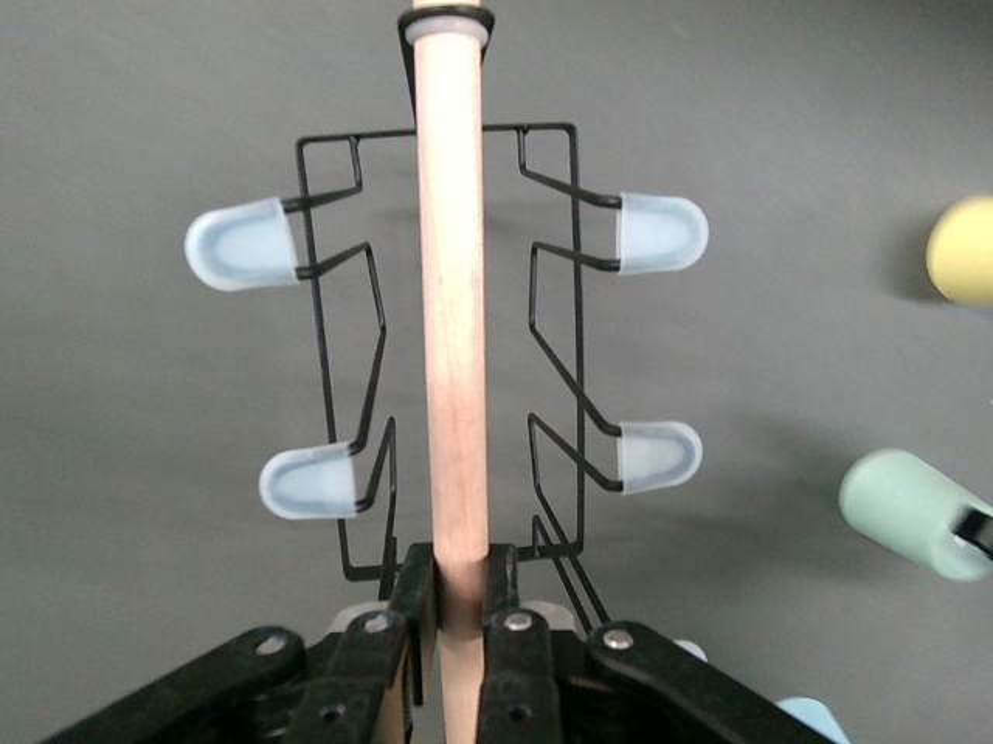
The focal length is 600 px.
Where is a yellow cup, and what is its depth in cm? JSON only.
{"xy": [959, 247], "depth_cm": 42.0}
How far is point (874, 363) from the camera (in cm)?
45.4
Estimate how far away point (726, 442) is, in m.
0.46
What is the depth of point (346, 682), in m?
0.09
